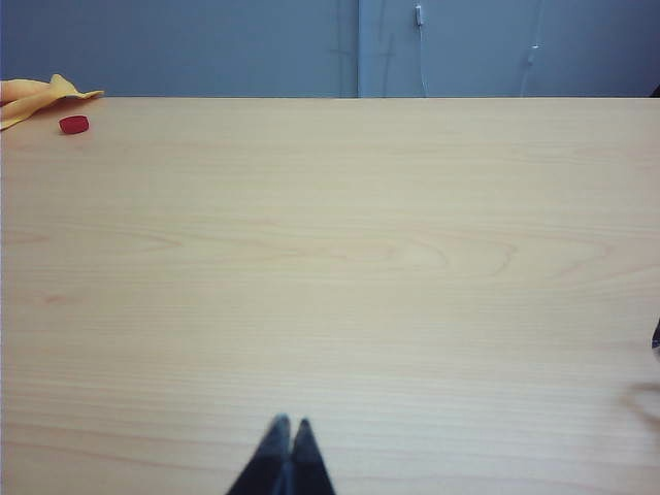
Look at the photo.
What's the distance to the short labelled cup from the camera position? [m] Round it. This photo doesn't show any short labelled cup.
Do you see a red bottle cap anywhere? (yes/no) yes
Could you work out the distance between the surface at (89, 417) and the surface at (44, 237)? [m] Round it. Best guess: 0.21 metres.
